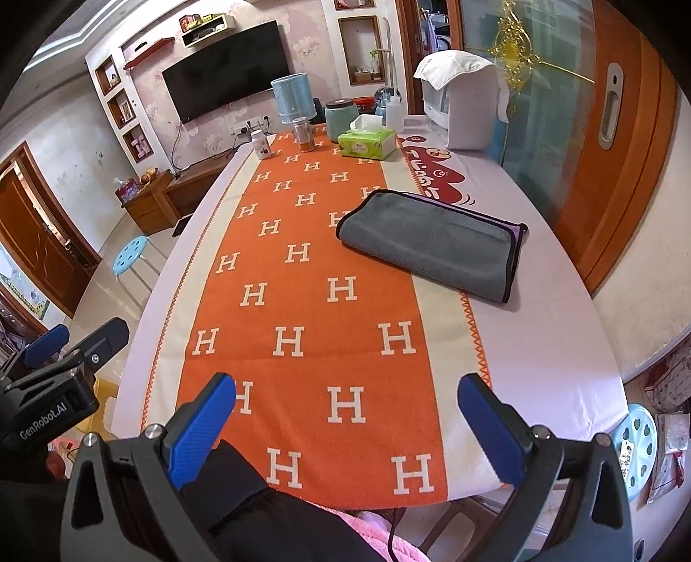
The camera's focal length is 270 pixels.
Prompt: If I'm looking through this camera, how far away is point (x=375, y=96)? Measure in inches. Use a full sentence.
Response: The depth of point (x=375, y=96) is 29.0 in.

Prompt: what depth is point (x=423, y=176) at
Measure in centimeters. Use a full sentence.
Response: Point (x=423, y=176) is at a depth of 55.8 cm.

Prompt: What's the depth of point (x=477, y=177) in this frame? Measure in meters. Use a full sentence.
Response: Seen from the camera, point (x=477, y=177) lies at a depth of 0.536 m.

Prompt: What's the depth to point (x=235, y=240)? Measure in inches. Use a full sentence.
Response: Seen from the camera, point (x=235, y=240) lies at a depth of 20.4 in.

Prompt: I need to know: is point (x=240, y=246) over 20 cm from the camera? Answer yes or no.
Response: Yes.

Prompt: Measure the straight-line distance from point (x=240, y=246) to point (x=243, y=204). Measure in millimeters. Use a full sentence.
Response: The segment joining point (x=240, y=246) and point (x=243, y=204) has a length of 170 mm.

